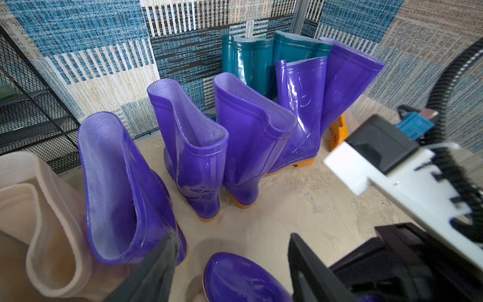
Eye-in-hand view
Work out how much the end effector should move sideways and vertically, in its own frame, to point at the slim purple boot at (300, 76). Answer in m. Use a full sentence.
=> Aligning the claw with the slim purple boot at (300, 76) in the gripper's frame takes 0.17 m to the right and 0.05 m up.
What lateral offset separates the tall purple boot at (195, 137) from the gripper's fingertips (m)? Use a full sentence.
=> For the fingers to line up with the tall purple boot at (195, 137), the hand should shift 0.05 m to the left.
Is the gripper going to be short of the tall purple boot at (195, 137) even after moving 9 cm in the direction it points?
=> Yes
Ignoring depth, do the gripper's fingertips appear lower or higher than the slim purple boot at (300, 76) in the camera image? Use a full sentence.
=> The gripper's fingertips are lower in the camera image.
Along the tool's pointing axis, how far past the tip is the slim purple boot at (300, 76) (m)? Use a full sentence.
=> The gripper's remaining advance to be level with the slim purple boot at (300, 76) is 0.38 m.
